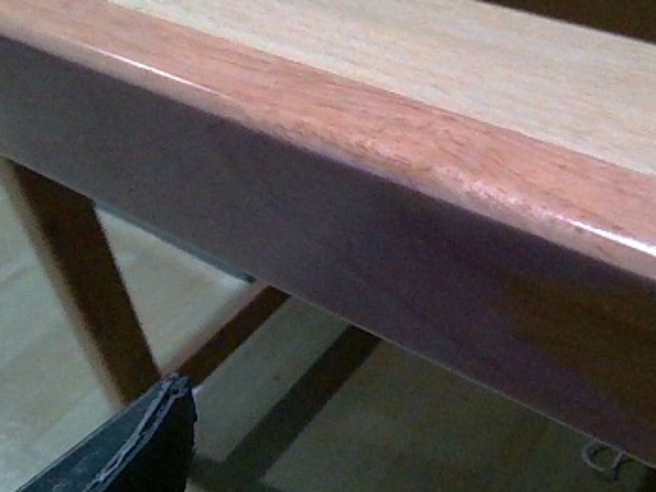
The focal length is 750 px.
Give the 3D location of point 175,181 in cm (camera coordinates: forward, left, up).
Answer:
(17.0, 3.3, 1.4)

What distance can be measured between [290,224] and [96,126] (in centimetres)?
5.7

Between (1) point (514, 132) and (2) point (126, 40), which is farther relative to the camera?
(2) point (126, 40)

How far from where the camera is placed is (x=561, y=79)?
157 millimetres

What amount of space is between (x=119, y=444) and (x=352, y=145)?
65 mm

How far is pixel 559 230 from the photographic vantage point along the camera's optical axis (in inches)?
4.32

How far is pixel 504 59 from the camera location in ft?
0.541

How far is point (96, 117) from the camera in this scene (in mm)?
175

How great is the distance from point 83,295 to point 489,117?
623 millimetres

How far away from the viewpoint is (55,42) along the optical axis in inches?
6.77

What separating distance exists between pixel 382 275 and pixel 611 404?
0.156 ft

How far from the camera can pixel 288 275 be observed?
163 mm

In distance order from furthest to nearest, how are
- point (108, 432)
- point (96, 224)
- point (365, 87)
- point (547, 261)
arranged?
point (96, 224)
point (365, 87)
point (547, 261)
point (108, 432)

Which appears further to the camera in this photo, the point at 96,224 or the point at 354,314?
the point at 96,224

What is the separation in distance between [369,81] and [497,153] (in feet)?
0.123

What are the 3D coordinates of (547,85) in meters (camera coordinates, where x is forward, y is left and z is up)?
(0.154, -0.047, 0.034)

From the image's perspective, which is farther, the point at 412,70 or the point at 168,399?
the point at 412,70

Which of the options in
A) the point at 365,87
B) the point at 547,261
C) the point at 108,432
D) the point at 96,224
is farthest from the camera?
the point at 96,224

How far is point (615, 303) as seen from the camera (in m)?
0.109

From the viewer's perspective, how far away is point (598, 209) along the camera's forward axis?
0.367ft

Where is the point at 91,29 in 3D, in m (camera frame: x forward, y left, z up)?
(0.175, 0.052, 0.049)

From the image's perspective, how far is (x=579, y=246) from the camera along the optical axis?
4.26 inches

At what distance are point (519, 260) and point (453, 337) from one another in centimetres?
2.7
